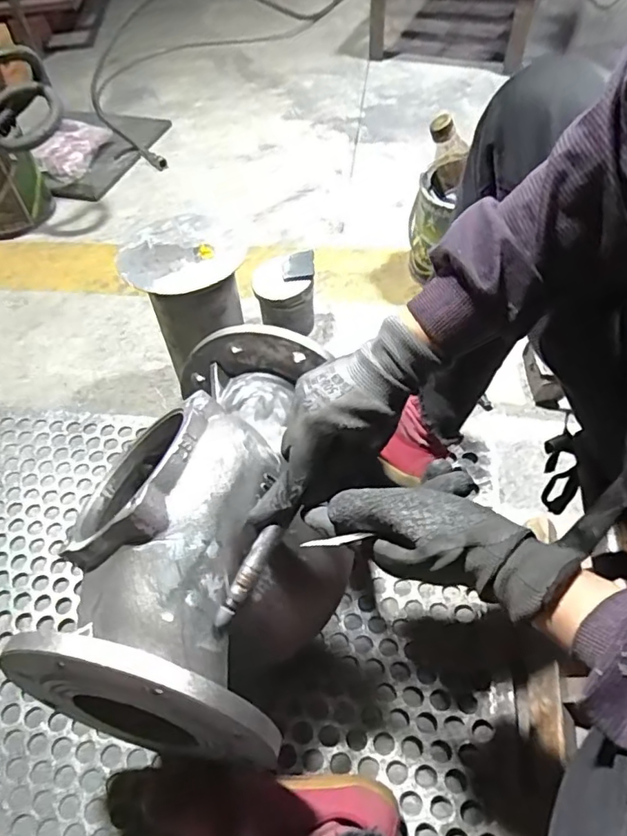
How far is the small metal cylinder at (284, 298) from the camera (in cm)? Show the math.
Endpoints: (306, 250), (305, 336)
Physical size ≈ 12.9 cm
Size in the image = √((306 − 305)² + (336 − 250)²) = 86 px
Focal length ≈ 540 px
Distance = focal length × physical size ÷ size in the image = 540 × 12.9 ÷ 86 = 81.0 cm
